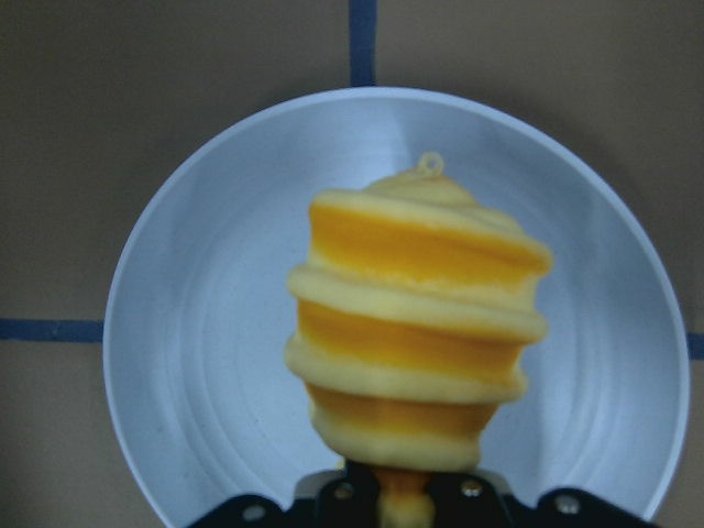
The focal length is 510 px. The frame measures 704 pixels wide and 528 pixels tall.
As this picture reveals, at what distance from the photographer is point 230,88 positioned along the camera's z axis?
0.193 metres

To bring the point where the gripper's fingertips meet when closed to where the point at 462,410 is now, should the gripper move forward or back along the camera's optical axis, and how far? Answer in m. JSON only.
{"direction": "back", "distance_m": 0.037}

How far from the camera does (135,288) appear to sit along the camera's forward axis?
18.8cm

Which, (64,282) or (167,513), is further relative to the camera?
(64,282)

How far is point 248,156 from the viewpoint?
0.175 m

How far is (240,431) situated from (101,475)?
0.078 meters

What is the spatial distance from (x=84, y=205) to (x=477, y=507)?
0.188 m

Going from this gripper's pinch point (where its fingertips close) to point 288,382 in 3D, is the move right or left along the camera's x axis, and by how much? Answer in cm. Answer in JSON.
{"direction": "left", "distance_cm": 3.8}

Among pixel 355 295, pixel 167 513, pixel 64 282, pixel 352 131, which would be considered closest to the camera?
pixel 355 295

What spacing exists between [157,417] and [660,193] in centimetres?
20.3

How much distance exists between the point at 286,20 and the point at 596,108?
113 millimetres

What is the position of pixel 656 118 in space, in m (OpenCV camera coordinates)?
(0.101, -0.049, 0.171)

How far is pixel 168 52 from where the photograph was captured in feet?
0.636

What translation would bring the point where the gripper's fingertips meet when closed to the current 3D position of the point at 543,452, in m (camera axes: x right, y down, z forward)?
(0.061, 0.015, 0.036)

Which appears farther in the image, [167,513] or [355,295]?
[167,513]

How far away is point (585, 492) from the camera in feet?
0.358

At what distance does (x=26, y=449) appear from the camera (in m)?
0.238

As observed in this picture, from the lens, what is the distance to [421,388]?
11.9cm

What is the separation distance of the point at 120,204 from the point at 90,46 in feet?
0.202

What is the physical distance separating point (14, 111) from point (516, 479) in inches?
9.87

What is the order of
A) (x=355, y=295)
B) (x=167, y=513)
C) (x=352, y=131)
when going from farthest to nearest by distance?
(x=167, y=513), (x=352, y=131), (x=355, y=295)

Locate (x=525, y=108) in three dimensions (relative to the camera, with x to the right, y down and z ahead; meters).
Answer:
(0.059, -0.054, 0.177)

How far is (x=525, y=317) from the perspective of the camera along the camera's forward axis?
0.440 feet

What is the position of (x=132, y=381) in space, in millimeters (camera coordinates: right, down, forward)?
(-85, 45, 196)

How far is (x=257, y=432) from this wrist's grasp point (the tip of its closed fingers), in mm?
74

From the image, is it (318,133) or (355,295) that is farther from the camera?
(318,133)

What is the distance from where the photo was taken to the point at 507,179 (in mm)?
180
